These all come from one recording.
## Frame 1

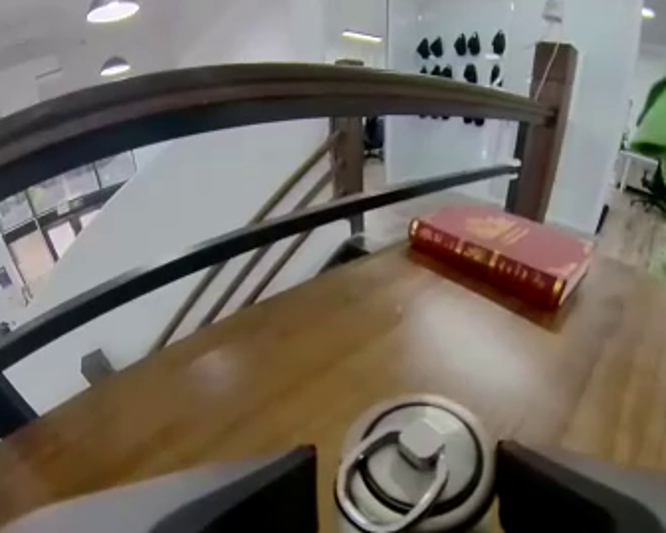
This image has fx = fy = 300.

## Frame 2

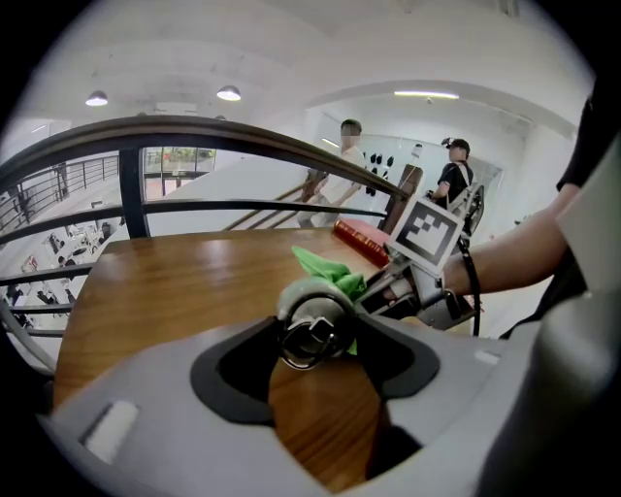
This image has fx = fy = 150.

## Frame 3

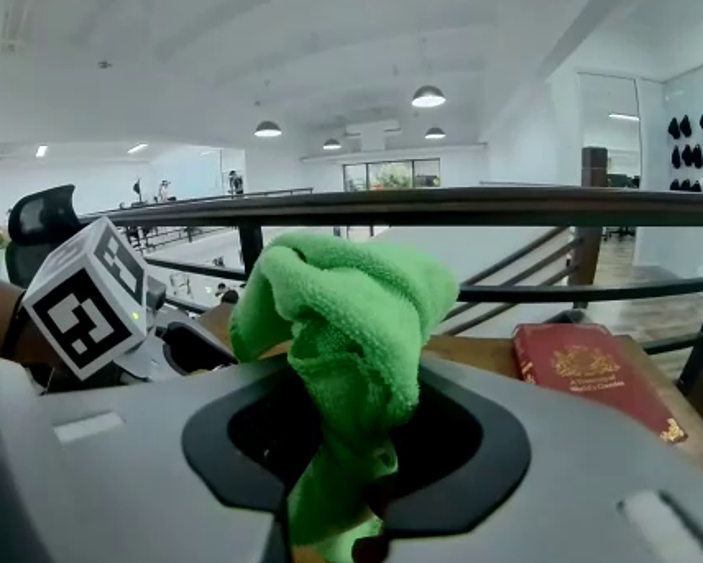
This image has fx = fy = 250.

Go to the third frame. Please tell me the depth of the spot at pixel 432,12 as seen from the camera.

1.89 m

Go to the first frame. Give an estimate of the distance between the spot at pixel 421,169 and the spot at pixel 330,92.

3.65 m

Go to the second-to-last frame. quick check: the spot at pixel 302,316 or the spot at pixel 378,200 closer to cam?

The spot at pixel 302,316

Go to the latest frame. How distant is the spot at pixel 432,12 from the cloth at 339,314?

3.96 m

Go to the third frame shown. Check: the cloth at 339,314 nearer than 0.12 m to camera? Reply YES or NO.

YES

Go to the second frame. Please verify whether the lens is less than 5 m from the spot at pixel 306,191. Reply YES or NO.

YES

